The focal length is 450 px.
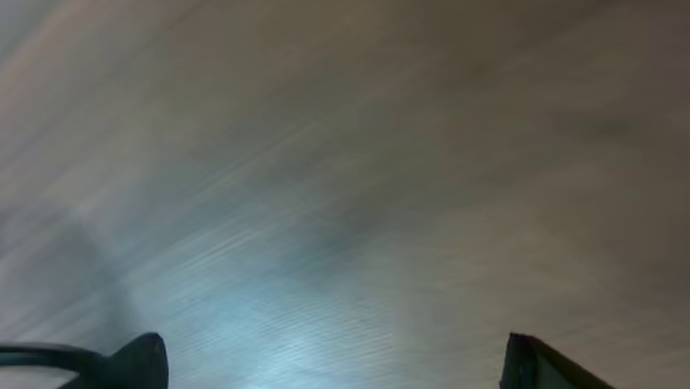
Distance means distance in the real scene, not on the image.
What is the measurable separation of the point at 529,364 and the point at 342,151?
14.4cm

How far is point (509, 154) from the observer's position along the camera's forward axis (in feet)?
0.592

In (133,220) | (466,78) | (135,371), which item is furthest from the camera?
(133,220)

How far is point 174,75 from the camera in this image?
0.278 meters

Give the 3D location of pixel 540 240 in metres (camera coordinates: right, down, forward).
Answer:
(0.074, 0.017, 0.172)

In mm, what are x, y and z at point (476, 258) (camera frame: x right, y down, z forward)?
(52, 26, 182)

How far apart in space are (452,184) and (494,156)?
20 mm

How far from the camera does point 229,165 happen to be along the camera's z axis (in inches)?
9.78

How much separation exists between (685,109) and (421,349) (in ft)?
0.430

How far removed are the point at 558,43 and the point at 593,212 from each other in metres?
0.067

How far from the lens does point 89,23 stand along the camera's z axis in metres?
0.329

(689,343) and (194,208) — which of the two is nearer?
(689,343)

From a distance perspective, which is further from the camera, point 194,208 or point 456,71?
point 194,208

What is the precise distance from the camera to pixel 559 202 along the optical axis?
0.170m

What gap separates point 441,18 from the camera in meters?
0.201

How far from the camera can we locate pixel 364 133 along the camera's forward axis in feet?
0.695

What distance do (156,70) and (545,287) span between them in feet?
0.837

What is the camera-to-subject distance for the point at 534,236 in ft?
0.567

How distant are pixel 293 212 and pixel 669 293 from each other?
0.155 m

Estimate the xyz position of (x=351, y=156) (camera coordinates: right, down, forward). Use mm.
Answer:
(3, -18, 213)

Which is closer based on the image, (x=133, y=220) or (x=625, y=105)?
(x=625, y=105)

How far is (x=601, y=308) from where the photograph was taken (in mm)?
160

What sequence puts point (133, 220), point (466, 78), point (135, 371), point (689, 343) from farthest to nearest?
point (133, 220) > point (466, 78) > point (689, 343) > point (135, 371)
